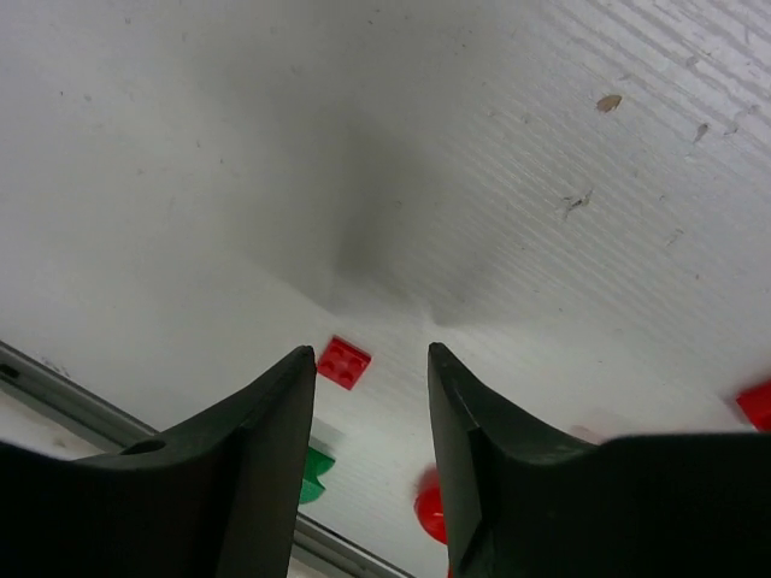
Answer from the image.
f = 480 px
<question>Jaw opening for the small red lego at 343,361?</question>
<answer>Around 1.6cm</answer>
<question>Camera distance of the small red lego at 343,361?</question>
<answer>Around 17.3cm</answer>
